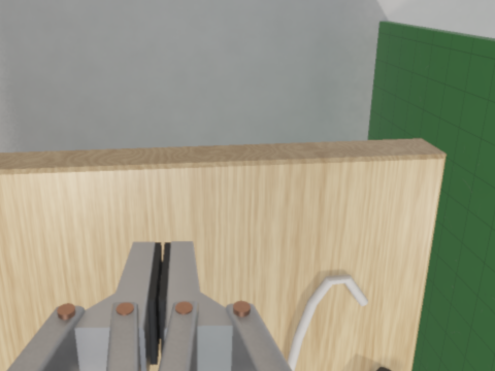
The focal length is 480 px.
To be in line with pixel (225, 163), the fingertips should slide 26 mm right.
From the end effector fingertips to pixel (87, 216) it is 92 mm.
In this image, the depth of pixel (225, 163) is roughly 238 mm.
